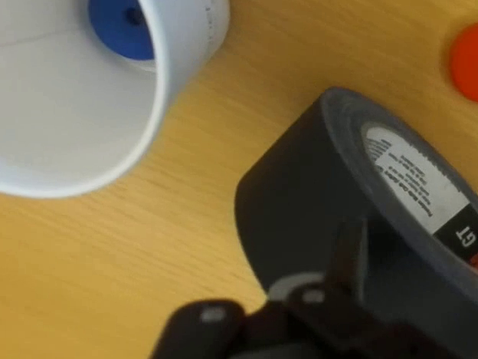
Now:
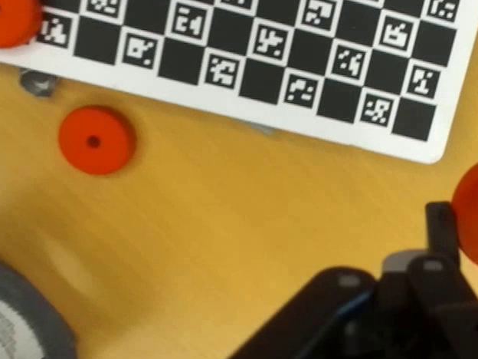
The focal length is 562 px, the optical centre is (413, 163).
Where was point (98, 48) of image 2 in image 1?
out of view
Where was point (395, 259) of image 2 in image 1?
moved
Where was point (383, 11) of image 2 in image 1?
out of view
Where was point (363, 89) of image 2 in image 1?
out of view
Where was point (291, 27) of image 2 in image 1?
out of view
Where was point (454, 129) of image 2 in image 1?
out of view
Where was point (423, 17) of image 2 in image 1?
out of view
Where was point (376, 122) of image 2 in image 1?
out of view
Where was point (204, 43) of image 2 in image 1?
out of view
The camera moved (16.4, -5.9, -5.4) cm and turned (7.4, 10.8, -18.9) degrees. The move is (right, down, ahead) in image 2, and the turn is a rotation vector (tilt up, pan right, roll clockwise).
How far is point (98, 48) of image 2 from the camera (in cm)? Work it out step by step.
Match in image 1: out of view, so can't triangulate
Depth by eye ~ 27.4 cm
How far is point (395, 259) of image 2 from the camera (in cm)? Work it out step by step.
Match in image 1: it moved, so can't triangulate
Depth by eye ~ 14.6 cm
